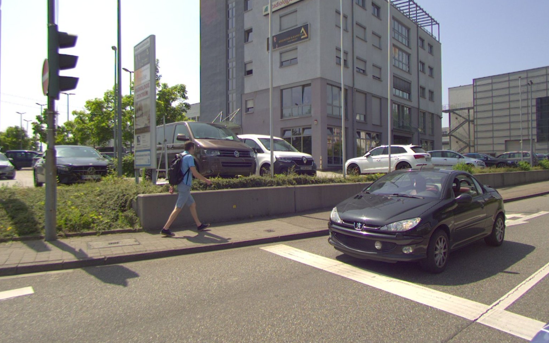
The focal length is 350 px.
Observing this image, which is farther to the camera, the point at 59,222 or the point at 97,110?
the point at 97,110

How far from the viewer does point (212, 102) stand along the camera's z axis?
35.0m

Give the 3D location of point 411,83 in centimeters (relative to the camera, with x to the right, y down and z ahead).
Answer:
(1539, -949, 3917)

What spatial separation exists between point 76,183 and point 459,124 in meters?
71.0

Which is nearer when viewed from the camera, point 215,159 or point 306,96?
point 215,159

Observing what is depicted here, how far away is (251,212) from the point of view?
8.43 m

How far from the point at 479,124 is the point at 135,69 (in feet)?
213

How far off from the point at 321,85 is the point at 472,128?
5113 centimetres

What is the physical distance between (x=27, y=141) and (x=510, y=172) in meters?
58.0

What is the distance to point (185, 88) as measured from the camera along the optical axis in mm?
21342

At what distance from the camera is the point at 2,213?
6.19 m

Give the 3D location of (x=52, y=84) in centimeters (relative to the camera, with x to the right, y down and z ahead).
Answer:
(-352, -133, 550)

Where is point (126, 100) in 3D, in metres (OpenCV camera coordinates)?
(-9.68, -4.46, 22.76)

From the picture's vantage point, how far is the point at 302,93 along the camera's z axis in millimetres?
32264

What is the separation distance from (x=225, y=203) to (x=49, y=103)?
12.7 ft

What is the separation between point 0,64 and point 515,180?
88.6ft

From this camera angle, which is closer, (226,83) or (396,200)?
(396,200)

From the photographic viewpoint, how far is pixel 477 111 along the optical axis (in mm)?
60714

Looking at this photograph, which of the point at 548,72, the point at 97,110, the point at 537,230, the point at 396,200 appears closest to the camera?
the point at 396,200

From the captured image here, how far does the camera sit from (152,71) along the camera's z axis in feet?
25.5

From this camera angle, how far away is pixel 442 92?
46649 mm

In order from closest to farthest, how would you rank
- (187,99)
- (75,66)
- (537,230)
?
(75,66) < (537,230) < (187,99)

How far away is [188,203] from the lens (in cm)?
673
